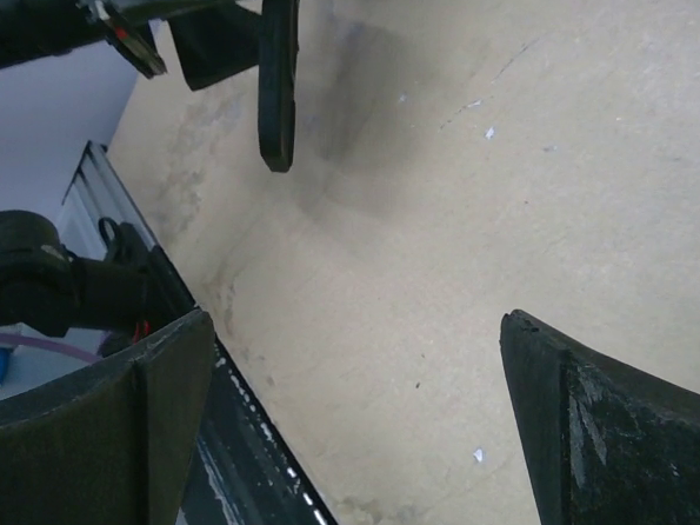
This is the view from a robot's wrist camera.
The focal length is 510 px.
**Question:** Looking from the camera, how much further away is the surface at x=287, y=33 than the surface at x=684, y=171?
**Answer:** 0.055 m

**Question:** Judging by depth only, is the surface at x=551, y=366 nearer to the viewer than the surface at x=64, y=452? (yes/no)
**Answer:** No

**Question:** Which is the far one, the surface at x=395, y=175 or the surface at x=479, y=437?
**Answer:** The surface at x=395, y=175

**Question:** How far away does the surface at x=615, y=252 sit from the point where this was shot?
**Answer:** 0.218 m

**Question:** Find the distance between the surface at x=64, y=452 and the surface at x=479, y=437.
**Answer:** 0.208 m

